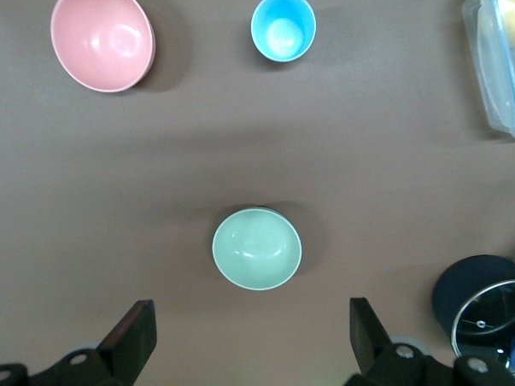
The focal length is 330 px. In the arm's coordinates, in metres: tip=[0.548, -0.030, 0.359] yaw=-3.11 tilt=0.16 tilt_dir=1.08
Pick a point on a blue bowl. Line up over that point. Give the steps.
Blue bowl: at (283, 25)
Going straight down, the gripper lands at: (284, 162)
Gap right in the image ≈ 0.002 m
Gap up in the image ≈ 0.194 m
Image right, in the arm's axes = (cos(yaw), sin(yaw)) = (cos(-3.11), sin(-3.11)) = (-1.000, -0.032)
Image up, in the arm's axes = (-sin(yaw), cos(yaw)) = (0.032, -1.000)
Move = gap right × image right + gap up × image up = 0.002 × (-1.000, -0.032) + 0.194 × (0.032, -1.000) = (0.004, -0.194) m
New position = tip + move = (0.548, -0.030) + (0.004, -0.194) = (0.552, -0.224) m
Distance to move = √(0.004² + (-0.194)²) = 0.194 m
Lined up already (within 0.02 m)? 0.194 ≥ 0.02, so no
